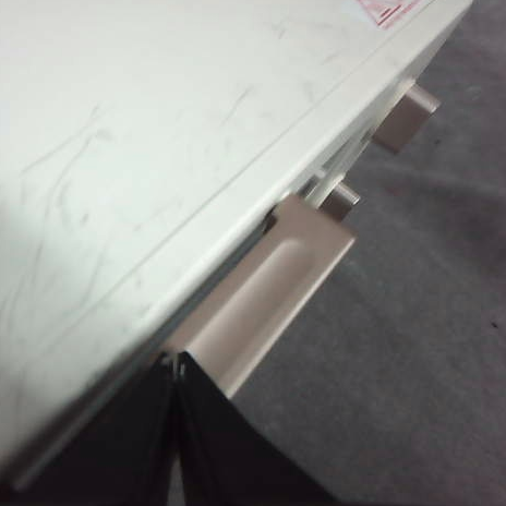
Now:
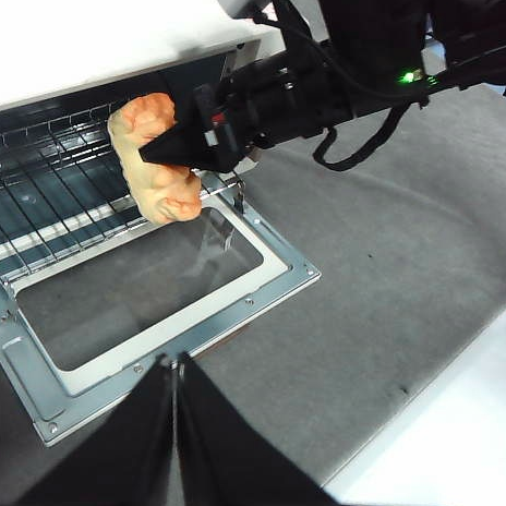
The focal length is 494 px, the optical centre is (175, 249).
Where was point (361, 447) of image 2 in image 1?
out of view
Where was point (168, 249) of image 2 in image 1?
hidden
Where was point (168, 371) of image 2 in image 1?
on the gripper
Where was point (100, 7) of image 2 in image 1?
[59, 73]
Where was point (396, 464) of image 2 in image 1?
out of view
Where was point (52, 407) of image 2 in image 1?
out of view
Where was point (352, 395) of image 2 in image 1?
out of view
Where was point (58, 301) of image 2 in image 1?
out of view
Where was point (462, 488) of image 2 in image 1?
out of view
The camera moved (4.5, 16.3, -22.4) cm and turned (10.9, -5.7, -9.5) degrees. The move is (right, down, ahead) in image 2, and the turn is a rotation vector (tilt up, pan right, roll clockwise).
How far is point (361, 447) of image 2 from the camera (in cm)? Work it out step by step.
In image 1: out of view, so can't triangulate
Depth by eye ≈ 41.9 cm
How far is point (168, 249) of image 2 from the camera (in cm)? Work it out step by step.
In image 1: hidden, so can't triangulate
Depth by eye ≈ 52.0 cm
